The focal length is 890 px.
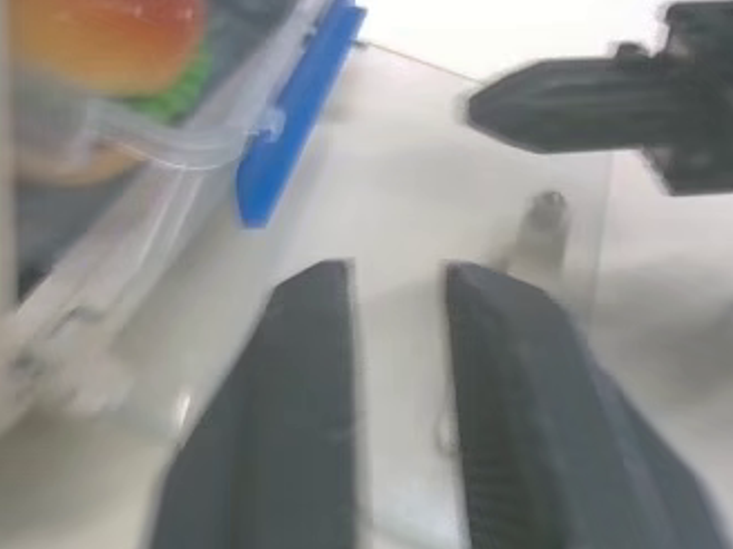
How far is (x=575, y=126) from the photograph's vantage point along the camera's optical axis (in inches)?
12.06

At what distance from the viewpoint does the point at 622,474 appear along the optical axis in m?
0.065

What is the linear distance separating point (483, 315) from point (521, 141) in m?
0.243

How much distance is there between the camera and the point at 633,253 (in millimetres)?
371

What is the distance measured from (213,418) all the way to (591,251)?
0.313 m

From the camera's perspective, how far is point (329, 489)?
6.2 cm

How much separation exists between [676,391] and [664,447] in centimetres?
26.8

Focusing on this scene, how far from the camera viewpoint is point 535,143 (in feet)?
1.023

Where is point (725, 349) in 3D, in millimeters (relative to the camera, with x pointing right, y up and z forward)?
(137, -28, 342)

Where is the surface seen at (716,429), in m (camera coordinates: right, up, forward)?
(0.122, -0.054, 0.312)

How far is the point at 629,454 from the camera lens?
0.220ft

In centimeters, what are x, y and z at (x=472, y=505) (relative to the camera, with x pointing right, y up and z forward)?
(0.9, -2.0, 7.6)

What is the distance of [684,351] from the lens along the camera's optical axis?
1.102 ft

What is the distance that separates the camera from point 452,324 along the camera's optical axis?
0.087m

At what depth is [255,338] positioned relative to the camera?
0.256ft
